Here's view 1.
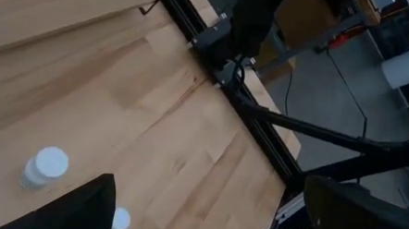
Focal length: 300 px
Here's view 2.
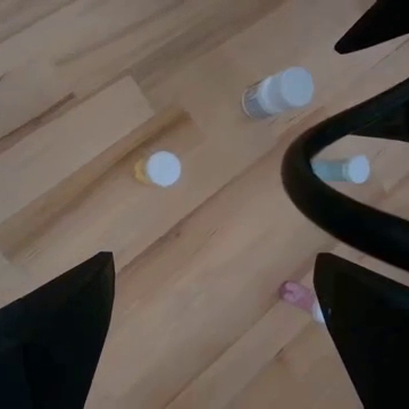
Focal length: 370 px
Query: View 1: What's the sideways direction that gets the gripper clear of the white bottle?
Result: right
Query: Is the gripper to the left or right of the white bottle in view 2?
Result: left
